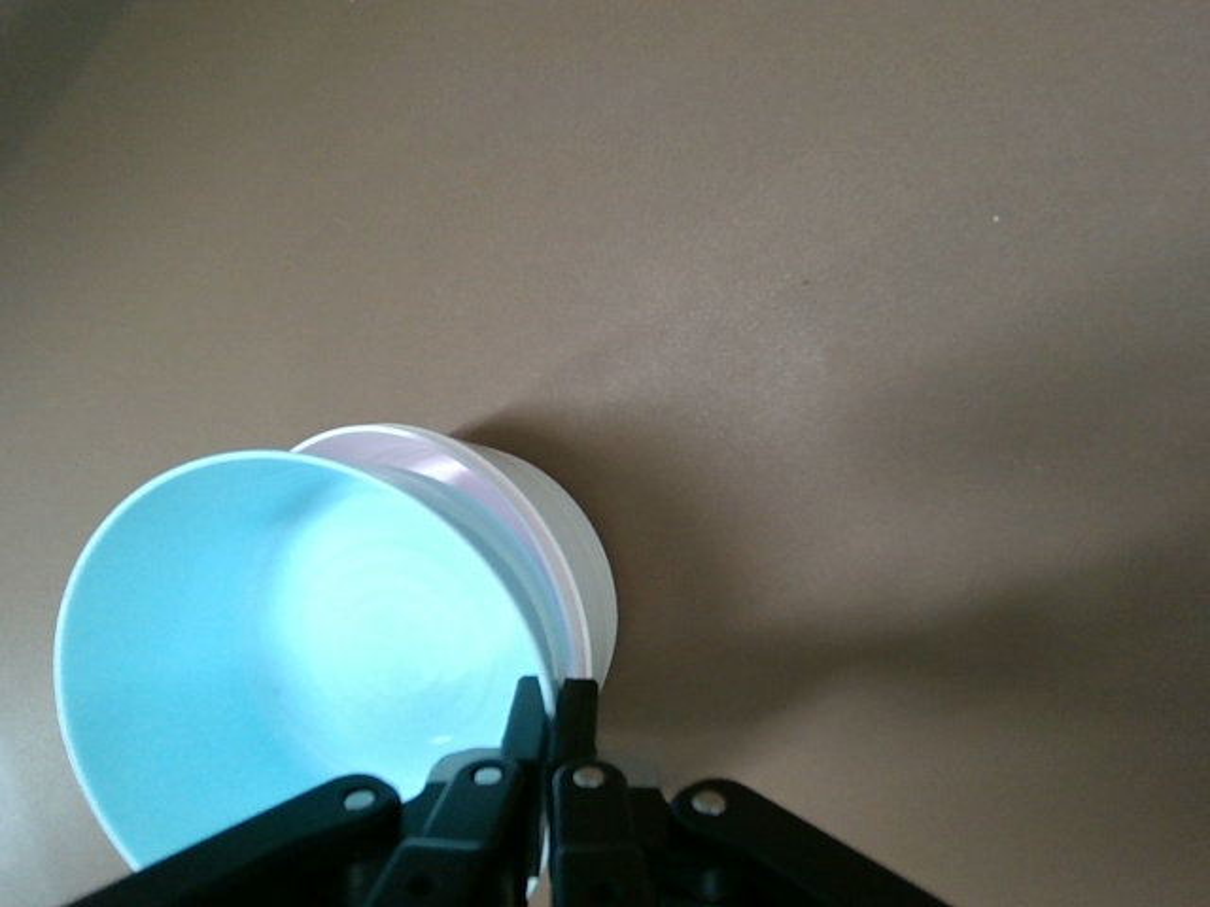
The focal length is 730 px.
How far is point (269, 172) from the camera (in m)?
0.264
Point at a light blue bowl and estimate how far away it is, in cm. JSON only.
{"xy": [288, 622], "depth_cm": 20.0}
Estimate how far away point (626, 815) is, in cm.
10.8
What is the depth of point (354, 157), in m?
0.249
